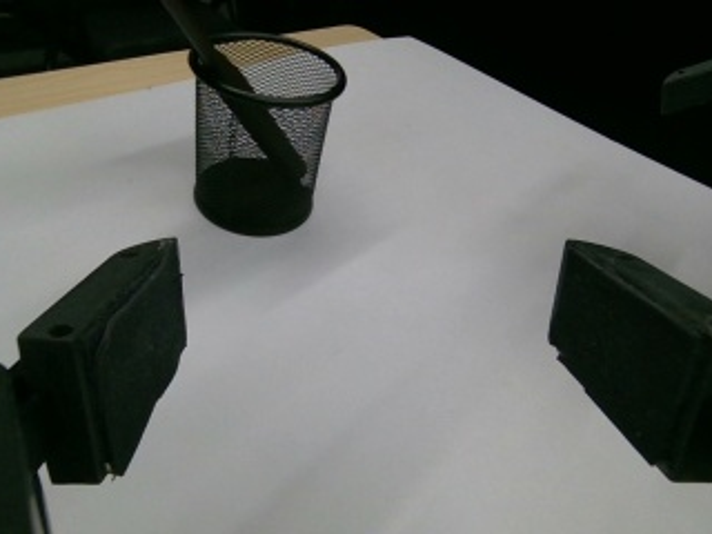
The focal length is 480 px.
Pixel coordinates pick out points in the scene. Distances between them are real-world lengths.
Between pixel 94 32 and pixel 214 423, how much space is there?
3.309 feet

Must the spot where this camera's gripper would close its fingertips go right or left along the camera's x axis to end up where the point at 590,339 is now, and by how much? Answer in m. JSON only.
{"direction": "right", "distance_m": 0.039}

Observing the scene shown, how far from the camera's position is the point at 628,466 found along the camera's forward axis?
0.851 ft

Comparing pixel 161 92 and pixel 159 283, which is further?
pixel 161 92

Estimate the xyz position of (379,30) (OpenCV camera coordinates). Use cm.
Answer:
(6.9, -70.5, 143.4)

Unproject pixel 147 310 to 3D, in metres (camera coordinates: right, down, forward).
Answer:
(-0.036, 0.008, 0.083)

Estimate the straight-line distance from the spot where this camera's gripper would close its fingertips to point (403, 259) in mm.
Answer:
224

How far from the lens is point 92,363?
0.220 ft

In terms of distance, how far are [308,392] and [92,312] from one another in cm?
18.4

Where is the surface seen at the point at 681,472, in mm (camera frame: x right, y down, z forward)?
(50, 32, 75)

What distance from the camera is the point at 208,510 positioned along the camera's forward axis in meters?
0.20

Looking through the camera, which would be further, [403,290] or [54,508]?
[403,290]

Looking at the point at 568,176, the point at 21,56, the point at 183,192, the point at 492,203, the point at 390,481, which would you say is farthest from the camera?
the point at 21,56

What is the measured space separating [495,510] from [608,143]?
1.536ft

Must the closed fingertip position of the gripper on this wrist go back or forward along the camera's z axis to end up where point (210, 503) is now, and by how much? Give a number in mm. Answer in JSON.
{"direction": "forward", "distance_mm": 86}

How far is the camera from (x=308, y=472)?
217mm

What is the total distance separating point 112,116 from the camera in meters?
0.38

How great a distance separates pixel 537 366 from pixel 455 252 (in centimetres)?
9.9

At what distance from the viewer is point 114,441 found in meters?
0.07

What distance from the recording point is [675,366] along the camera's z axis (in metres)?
0.07

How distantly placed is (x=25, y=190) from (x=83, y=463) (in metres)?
0.30

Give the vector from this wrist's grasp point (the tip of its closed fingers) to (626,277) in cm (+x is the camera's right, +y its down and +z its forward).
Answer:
(4.2, 0.0, -2.5)

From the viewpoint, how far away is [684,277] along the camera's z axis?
15.71 inches

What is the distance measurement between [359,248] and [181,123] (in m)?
0.19

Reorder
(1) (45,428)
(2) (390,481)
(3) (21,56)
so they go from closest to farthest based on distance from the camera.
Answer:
(1) (45,428), (2) (390,481), (3) (21,56)

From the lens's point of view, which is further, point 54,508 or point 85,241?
point 85,241

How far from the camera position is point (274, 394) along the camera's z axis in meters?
0.24
